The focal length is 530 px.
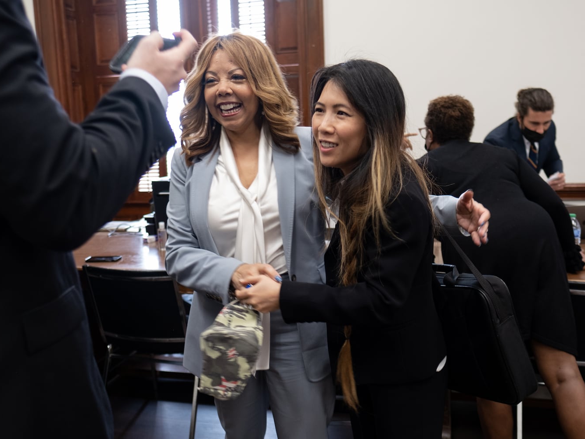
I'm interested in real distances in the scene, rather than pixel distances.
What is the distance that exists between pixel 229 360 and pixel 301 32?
4.50m

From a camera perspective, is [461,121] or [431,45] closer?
[461,121]

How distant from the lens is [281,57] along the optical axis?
5.41m

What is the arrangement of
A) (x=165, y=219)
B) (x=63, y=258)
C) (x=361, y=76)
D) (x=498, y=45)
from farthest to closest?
(x=498, y=45) → (x=165, y=219) → (x=361, y=76) → (x=63, y=258)

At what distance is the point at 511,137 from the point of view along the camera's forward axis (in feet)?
12.4

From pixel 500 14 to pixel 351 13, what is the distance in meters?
1.36

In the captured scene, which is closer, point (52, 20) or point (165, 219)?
point (165, 219)

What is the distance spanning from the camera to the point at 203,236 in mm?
1647

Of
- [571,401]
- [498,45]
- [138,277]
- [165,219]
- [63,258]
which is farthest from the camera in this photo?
[498,45]

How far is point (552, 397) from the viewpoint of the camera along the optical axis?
2200 mm

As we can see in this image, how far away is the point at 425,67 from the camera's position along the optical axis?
5.05m

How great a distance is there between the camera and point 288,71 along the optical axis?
5379mm

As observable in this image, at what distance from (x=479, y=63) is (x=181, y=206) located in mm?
4114

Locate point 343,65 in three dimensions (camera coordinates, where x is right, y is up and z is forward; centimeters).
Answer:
(14, 43, 148)

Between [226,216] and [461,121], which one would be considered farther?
[461,121]

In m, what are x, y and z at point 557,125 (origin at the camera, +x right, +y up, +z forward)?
(2.45, 0.87, 4.92)

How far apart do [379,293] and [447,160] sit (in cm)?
125

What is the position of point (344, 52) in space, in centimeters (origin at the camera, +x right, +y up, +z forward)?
(51, 162, 511)

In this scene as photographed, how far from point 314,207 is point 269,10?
4.23 m

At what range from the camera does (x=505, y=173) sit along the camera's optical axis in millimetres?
2289

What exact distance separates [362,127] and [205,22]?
462 centimetres

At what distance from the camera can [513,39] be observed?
4866 mm

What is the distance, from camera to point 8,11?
636mm
